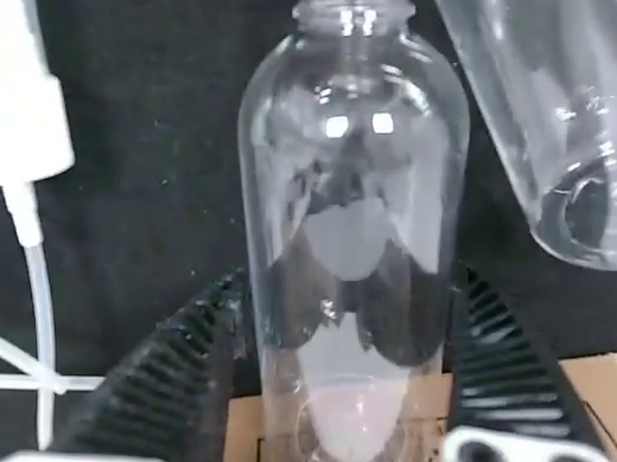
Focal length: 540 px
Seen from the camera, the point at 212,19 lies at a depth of 0.113 m.
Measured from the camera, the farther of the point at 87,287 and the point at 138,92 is the point at 87,287.
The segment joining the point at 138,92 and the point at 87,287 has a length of 0.054 m.
